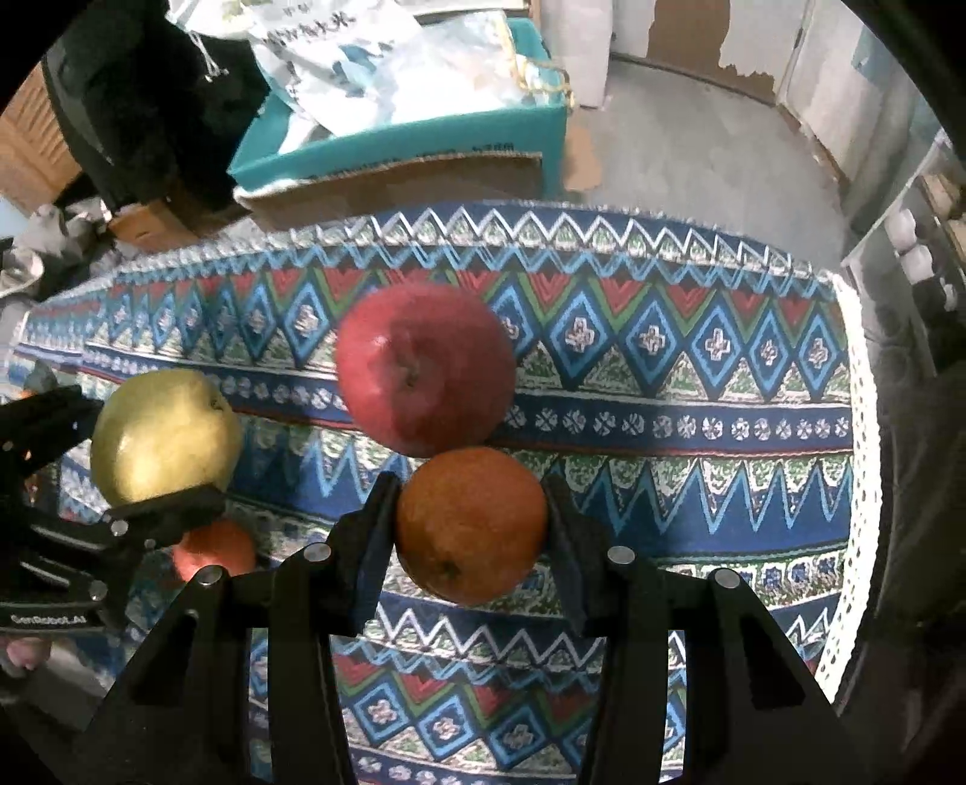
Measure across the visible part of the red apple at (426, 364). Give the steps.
Physical span: about 6.6 cm
Endpoints: (338, 386), (511, 344)
Span in the image = sqrt((511 - 338)^2 + (386 - 344)^2) = 178 px
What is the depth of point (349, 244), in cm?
18.5
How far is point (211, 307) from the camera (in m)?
0.20
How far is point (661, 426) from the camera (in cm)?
15.9
